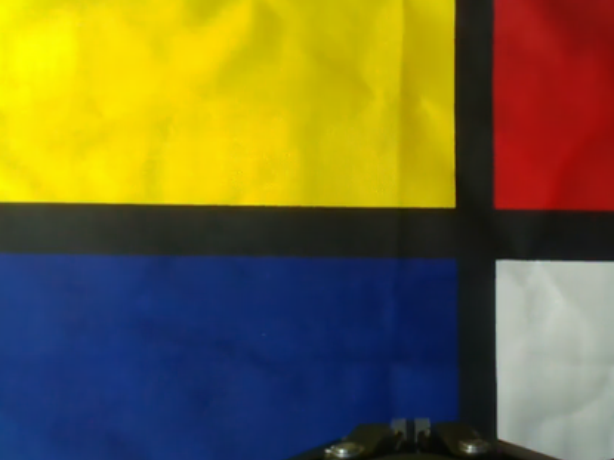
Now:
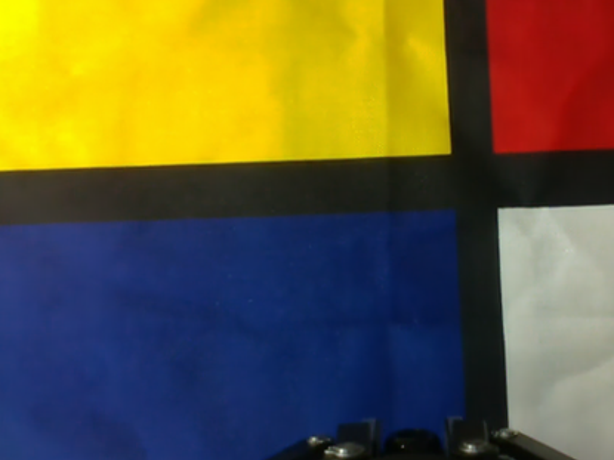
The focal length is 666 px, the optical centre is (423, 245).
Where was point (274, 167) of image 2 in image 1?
[292, 212]
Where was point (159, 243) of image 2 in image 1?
[180, 277]
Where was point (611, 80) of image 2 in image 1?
[604, 149]
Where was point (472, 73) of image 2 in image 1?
[478, 135]
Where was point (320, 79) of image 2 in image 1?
[338, 133]
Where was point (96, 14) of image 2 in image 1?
[132, 61]
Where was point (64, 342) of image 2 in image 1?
[84, 366]
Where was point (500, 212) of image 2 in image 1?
[498, 263]
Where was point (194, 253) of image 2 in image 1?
[213, 288]
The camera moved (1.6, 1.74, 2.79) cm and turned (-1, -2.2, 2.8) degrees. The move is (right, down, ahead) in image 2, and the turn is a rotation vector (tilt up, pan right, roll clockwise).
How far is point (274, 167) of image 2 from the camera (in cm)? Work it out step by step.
In image 1: (292, 212)
Lens distortion: small
Corrected for the turn = (292, 212) rotated by (1, 2.2, -2.8) degrees = (317, 206)
Parallax in x = 317 - 274 = 43 px
Pixels from centre = 317 - 423 = -106 px
Depth = (focal length * move right - pixels from centre * move ahead) / parallax = (666 * 1.6 - (-106) * 2.79) / 43 = (1065.6 - (-295.74)) / 43 = 1361.34 / 43 = 31.7 cm
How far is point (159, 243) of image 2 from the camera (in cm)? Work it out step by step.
In image 1: (180, 277)
Lens distortion: small
Corrected for the turn = (180, 277) rotated by (1, 2.2, -2.8) degrees = (210, 276)
Parallax in x = 210 - 159 = 51 px
Pixels from centre = 210 - 423 = -213 px
Depth = (focal length * move right - pixels from centre * move ahead) / parallax = (666 * 1.6 - (-213) * 2.79) / 51 = (1065.6 - (-594.27)) / 51 = 1659.87 / 51 = 32.5 cm
